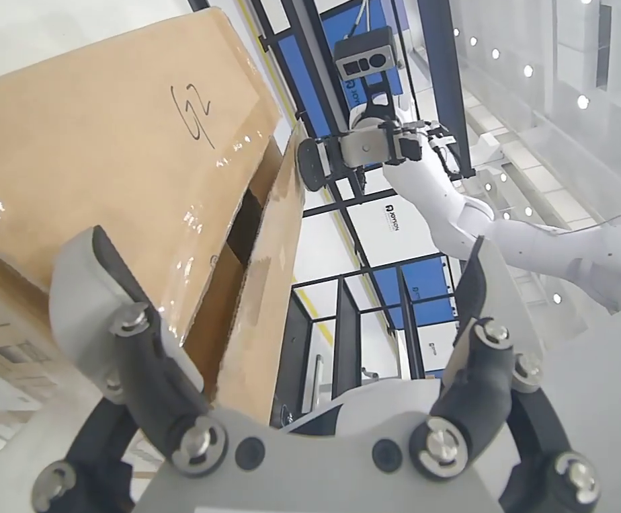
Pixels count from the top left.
(1) What depth would a depth sensor at the camera report for the surface at (x=483, y=83)? No need to be exact.
Solution: about 511 centimeters
(2) Between the surface at (x=166, y=81) and the surface at (x=611, y=300), which is further from where the shot was taken?
Solution: the surface at (x=611, y=300)
(3) Which has the lower depth value, the surface at (x=344, y=507) or the surface at (x=507, y=177)?
Solution: the surface at (x=344, y=507)
